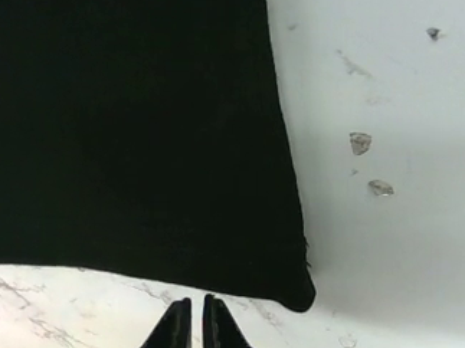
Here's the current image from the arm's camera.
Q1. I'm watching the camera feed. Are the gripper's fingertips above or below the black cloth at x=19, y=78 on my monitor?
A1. below

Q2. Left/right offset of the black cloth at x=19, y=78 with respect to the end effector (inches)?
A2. left by 1.9 in

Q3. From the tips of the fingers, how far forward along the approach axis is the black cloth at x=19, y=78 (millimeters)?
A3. 48 mm

